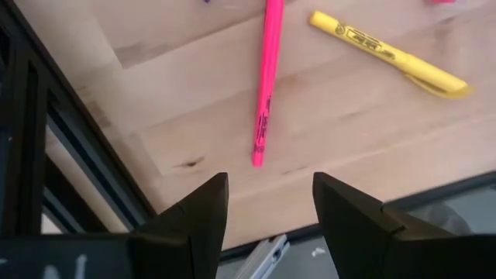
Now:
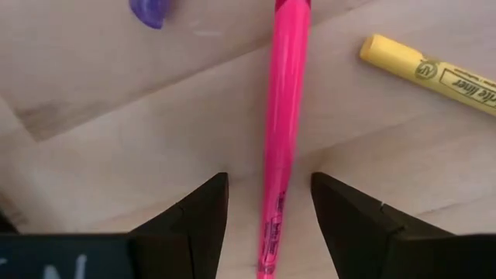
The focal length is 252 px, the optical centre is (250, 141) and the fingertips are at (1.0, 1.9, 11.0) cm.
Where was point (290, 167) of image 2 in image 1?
[272, 82]
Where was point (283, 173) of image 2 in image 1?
[271, 82]
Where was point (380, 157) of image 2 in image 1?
[321, 80]
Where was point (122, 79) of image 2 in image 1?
[181, 31]
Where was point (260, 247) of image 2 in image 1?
[253, 134]
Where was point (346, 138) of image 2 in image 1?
[303, 68]
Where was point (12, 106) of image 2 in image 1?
[112, 46]
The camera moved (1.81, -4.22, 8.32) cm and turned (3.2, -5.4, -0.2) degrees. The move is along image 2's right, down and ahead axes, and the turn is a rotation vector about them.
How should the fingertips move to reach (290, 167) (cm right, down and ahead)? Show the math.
In image 1: (272, 82)
Lens distortion: small
Without the rotation = (272, 82) rotated by (-3.2, 5.4, 0.2) degrees = (296, 96)
Shift in y = 96 - 167 = -71 px
Pixels from centre = 96 - 141 = -45 px
Depth = (focal length · move down - pixels from centre · move ahead) / shift = (252 · (-4.22) - (-45) · 8.32) / (-71) = (-1063.44 - (-374.4)) / (-71) = -689.04 / (-71) = 9.7 cm
Right of the camera = (x - centre x) · depth / focal length = (290 - 250) · 9.7 / 252 = 1.5 cm
Down from the camera = (y - centre y) · depth / focal length = (167 - 141) · 9.7 / 252 = 1.0 cm
Offset = (right, down, depth) - fingertips = (1.5, 1.0, 9.7) - (1.0, 1.9, 11.0) = (0.5, -0.9, -1.3) cm
Would the fingertips close on that exact spot? maybe
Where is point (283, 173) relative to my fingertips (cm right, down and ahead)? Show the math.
In image 1: (271, 82)
Lens distortion: small
Without the rotation = (271, 82) rotated by (-3.2, 5.4, 0.2) degrees = (295, 96)
Shift in y = 96 - 173 = -77 px
Pixels from centre = 96 - 141 = -45 px
Depth = (focal length · move down - pixels from centre · move ahead) / shift = (252 · (-4.22) - (-45) · 8.32) / (-77) = (-1063.44 - (-374.4)) / (-77) = -689.04 / (-77) = 8.9 cm
Right of the camera = (x - centre x) · depth / focal length = (283 - 250) · 8.9 / 252 = 1.2 cm
Down from the camera = (y - centre y) · depth / focal length = (173 - 141) · 8.9 / 252 = 1.1 cm
Offset = (right, down, depth) - fingertips = (1.2, 1.1, 8.9) - (1.0, 1.9, 11.0) = (0.2, -0.8, -2.1) cm
Would the fingertips close on that exact spot? maybe
